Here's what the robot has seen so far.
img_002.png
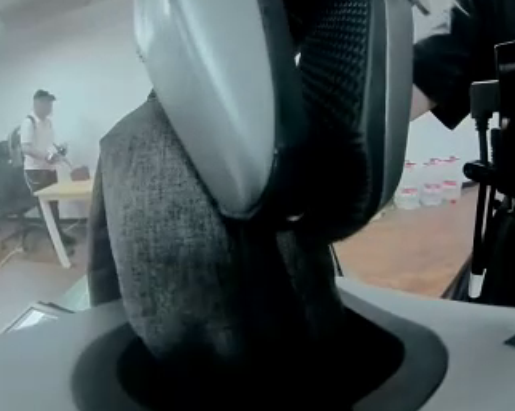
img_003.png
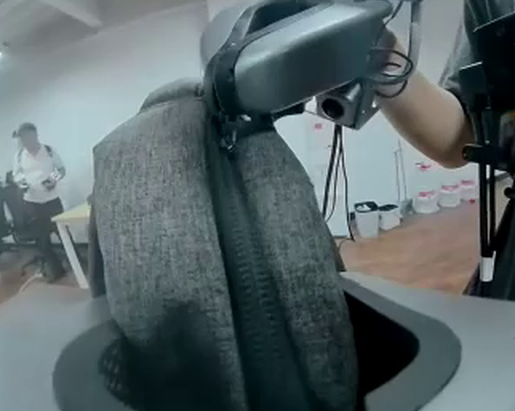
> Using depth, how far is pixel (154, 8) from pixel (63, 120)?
Approximately 1.75 m.
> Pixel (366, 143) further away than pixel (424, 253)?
yes
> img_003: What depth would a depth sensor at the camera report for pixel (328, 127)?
About 2.12 m.
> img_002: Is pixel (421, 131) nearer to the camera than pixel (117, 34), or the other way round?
Pixel (117, 34) sits closer.
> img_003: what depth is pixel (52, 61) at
About 2.09 m from the camera.
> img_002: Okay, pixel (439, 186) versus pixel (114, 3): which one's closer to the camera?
Pixel (114, 3).
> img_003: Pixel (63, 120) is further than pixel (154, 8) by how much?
It's 0.44 m deeper.
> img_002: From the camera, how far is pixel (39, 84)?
Close to 2.05 m.
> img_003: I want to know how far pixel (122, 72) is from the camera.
Around 2.19 m.
